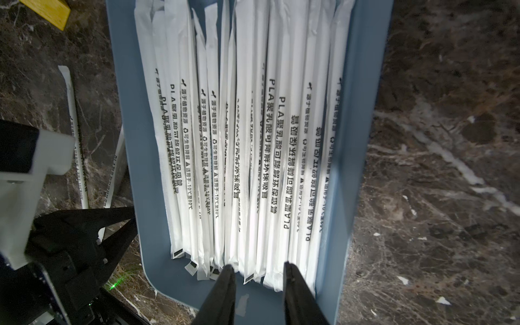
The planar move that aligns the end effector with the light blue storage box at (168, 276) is 10 cm left and 10 cm down.
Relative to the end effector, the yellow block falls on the left.
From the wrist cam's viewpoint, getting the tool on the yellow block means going up.
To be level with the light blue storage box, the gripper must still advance 6 cm.
